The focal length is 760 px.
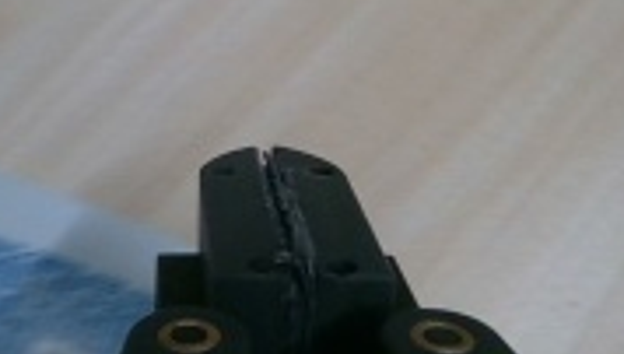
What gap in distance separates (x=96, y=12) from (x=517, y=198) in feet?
0.336

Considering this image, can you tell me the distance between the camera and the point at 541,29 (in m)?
0.196

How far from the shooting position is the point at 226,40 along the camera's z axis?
0.170m

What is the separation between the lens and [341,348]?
8.0 centimetres

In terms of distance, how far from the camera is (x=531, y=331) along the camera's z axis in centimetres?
16.9

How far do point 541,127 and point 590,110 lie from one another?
0.048ft

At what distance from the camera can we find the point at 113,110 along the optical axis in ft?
0.514

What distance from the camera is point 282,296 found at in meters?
0.078

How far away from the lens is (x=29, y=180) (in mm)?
147

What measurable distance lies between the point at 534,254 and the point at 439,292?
0.025 m

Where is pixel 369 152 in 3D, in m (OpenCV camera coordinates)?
(0.012, -0.005, 0.171)

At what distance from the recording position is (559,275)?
0.175 m

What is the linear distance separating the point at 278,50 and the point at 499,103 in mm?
53

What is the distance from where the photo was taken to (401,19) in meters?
0.185

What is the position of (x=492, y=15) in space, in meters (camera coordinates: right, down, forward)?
(0.043, -0.039, 0.193)

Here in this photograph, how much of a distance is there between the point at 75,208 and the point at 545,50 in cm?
11.9

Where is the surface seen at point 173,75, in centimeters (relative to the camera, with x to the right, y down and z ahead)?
(-3.1, -2.2, 16.3)
